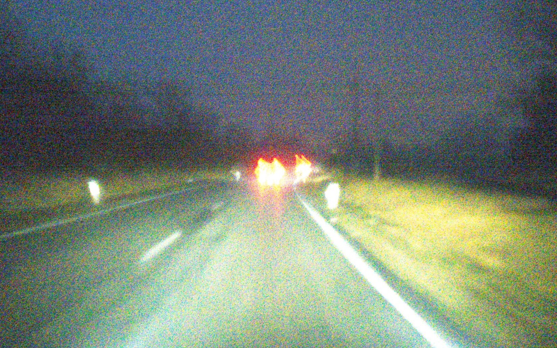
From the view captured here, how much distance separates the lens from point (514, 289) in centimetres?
742

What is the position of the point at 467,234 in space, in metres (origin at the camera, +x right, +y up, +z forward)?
(4.13, -1.27, 12.01)

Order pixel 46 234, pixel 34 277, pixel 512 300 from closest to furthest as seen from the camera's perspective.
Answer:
pixel 512 300 < pixel 34 277 < pixel 46 234

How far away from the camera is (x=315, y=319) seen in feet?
19.3

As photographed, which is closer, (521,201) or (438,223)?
(521,201)

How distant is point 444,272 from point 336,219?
28.7 feet

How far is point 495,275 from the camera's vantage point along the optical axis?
27.1 ft

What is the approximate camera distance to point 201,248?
10586mm

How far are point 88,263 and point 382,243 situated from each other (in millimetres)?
5707

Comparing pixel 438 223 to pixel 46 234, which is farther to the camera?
pixel 438 223

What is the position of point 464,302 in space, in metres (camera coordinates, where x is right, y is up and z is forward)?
(2.14, -1.40, 6.33)

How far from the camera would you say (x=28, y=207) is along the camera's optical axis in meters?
20.6

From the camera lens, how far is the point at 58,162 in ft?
92.5

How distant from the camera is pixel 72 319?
5560mm

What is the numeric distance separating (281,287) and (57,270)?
136 inches

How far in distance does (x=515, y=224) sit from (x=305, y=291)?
21.4 ft

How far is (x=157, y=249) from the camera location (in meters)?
10.3

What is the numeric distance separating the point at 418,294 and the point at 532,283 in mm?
2030

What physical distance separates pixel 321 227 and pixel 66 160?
63.0 feet

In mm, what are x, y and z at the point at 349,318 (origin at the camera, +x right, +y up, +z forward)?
(732, -1424, 5692)

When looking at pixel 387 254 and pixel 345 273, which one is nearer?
pixel 345 273

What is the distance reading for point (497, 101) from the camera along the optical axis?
32.5 meters

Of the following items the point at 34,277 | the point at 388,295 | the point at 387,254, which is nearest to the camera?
the point at 388,295
